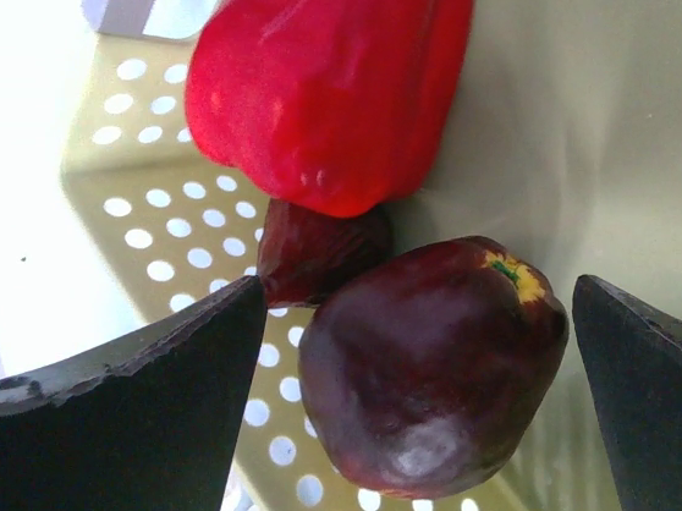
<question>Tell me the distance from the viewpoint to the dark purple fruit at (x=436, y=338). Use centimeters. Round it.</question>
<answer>~13cm</answer>
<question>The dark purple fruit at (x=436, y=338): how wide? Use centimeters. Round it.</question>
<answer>~8cm</answer>
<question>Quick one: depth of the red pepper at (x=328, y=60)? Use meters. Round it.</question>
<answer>~0.13m</answer>
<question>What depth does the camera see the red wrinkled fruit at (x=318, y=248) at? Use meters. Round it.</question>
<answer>~0.17m</answer>
